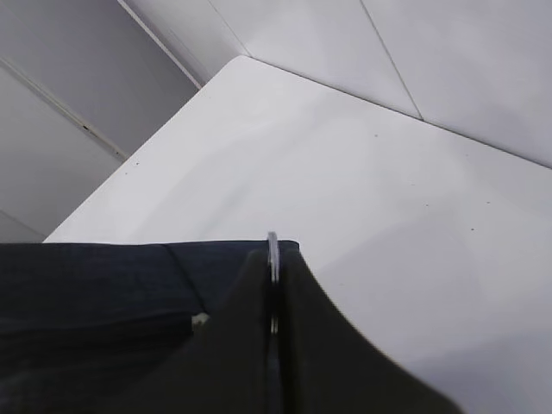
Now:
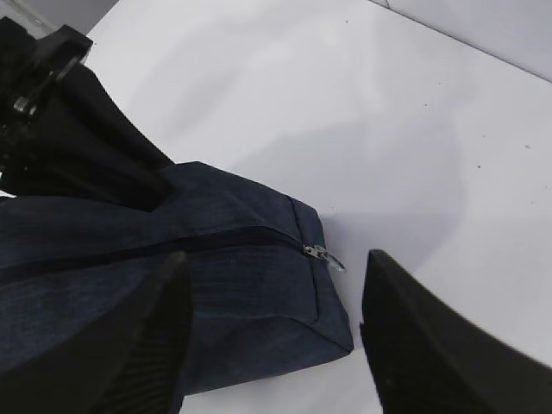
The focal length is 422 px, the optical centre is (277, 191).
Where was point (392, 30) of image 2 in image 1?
[419, 138]
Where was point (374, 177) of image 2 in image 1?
[402, 312]
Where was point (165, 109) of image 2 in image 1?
[181, 227]
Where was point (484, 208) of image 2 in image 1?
out of view
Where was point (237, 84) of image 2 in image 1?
[254, 199]
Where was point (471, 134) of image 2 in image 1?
[525, 260]
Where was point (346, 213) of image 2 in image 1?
hidden
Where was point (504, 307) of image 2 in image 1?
out of view
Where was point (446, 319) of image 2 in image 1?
on the gripper
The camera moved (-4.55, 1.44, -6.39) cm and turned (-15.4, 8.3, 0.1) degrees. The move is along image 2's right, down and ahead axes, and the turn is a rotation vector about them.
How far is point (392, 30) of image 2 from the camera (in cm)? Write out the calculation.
Same point in image 1: (419, 138)
Lens distortion: small
With the camera's turn undone = (419, 138) rotated by (15.4, -8.3, -0.1) degrees = (361, 20)
Parallax in x = 361 - 392 = -31 px
Pixels from centre = 361 - 277 = 84 px
Depth = (focal length * move right - pixels from centre * move ahead) / parallax = (422 * (-4.55) - 84 * (-6.39)) / (-31) = (-1920.1 - (-536.76)) / (-31) = -1383.34 / (-31) = 44.6 cm
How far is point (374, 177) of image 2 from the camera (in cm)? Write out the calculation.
Same point in image 1: (402, 312)
Lens distortion: small
With the camera's turn undone = (402, 312) rotated by (15.4, -8.3, -0.1) degrees = (334, 193)
Parallax in x = 334 - 374 = -40 px
Pixels from centre = 334 - 277 = 57 px
Depth = (focal length * move right - pixels from centre * move ahead) / parallax = (422 * (-4.55) - 57 * (-6.39)) / (-40) = (-1920.1 - (-364.23)) / (-40) = -1555.87 / (-40) = 38.9 cm
